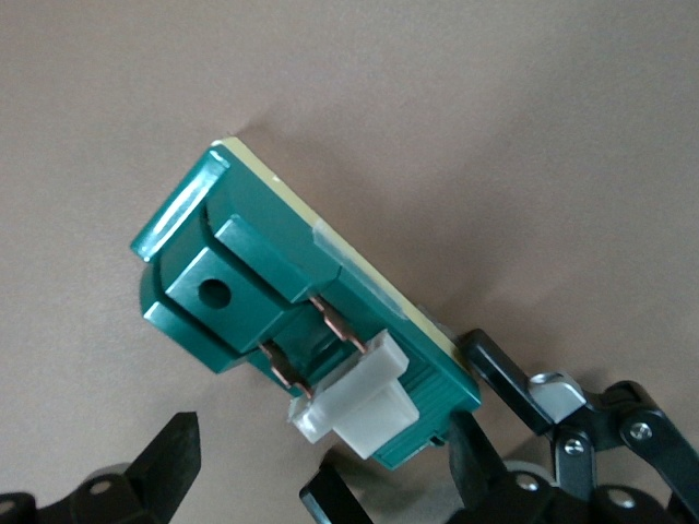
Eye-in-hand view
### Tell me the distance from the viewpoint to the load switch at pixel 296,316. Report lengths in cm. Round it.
around 13 centimeters

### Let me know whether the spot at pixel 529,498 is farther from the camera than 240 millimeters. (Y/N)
N

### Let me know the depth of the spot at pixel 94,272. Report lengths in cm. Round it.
around 16 centimeters

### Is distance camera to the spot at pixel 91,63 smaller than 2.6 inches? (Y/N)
N

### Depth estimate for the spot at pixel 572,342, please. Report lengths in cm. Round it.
around 16 centimeters

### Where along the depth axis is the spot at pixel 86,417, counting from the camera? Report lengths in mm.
around 188 millimeters

